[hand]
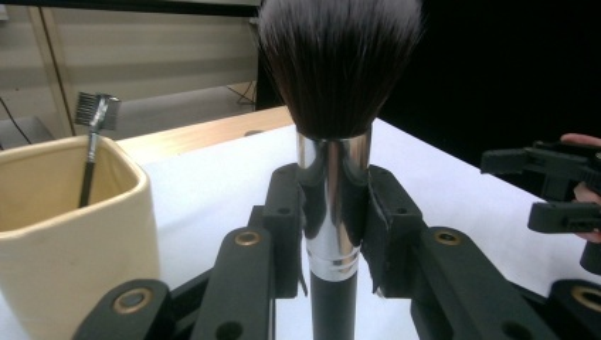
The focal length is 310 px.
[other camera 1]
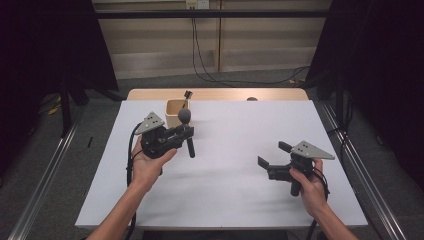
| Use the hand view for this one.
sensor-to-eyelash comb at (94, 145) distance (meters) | 0.211 |
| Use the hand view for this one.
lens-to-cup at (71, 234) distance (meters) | 0.160 |
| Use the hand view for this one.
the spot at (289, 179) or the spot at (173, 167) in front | spot at (289, 179) |
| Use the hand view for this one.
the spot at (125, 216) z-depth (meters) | 0.180 |
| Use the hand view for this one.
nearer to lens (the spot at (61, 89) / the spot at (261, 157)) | spot at (261, 157) |
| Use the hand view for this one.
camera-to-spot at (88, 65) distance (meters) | 1.224 |
